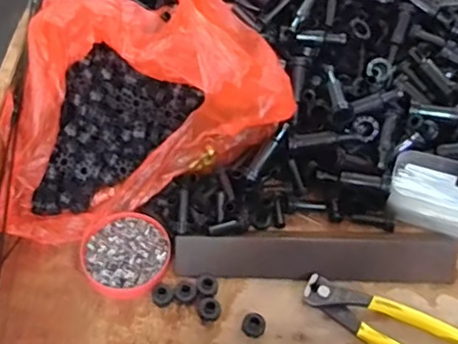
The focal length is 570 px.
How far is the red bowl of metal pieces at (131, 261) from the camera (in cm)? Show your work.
Opposite edges: (80, 255), (172, 255)
True size ≈ 8.4 cm
Apparent size = 172 - 80 = 92 px
Depth = focal length · true size / apparent size = 570 · 8.4 / 92 = 52.0 cm
